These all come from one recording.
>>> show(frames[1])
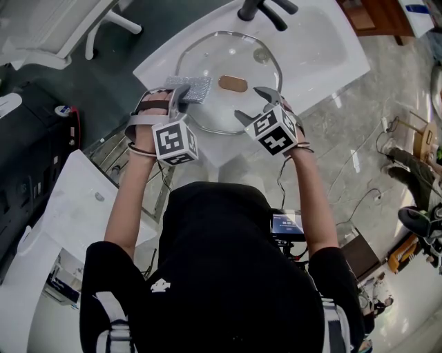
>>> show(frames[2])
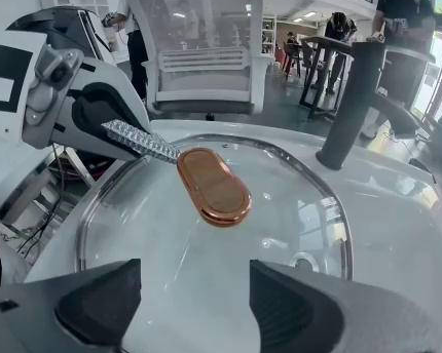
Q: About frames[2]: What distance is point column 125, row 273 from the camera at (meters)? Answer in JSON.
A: {"estimate_m": 0.061}
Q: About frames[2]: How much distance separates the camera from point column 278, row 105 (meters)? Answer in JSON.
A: {"estimate_m": 1.747}
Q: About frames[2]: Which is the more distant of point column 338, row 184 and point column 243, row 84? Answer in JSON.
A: {"estimate": "point column 243, row 84"}
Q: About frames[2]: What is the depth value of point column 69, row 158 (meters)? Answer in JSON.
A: {"estimate_m": 0.413}
